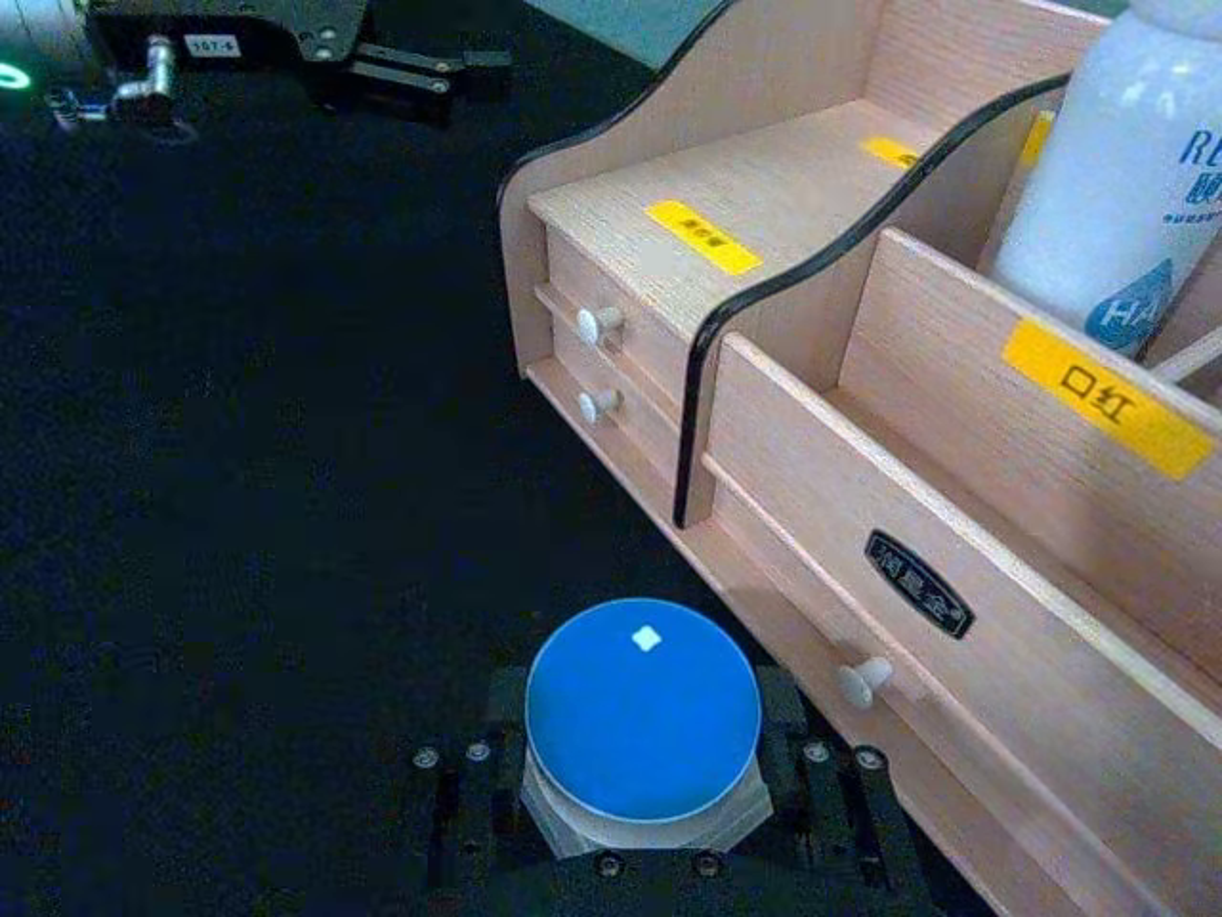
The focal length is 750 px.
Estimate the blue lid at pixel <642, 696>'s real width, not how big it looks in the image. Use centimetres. 4.7 centimetres.
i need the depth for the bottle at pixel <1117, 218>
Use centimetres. 17.3 centimetres.
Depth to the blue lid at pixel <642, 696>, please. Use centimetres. 15.3 centimetres.
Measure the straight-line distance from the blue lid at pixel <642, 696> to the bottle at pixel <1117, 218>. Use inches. 6.1 inches.
